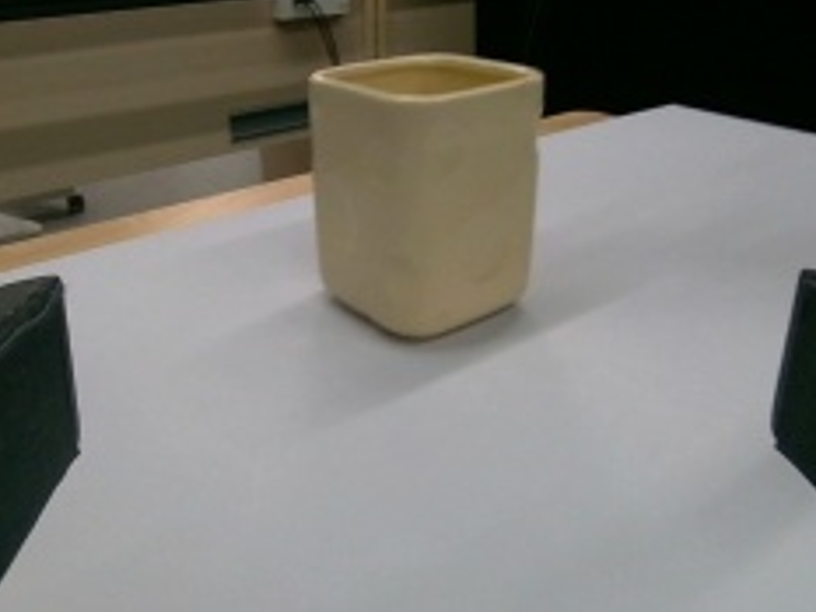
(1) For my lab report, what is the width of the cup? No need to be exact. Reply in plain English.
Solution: 96 mm, roughly.
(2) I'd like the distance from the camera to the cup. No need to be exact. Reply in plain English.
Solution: Around 289 mm.
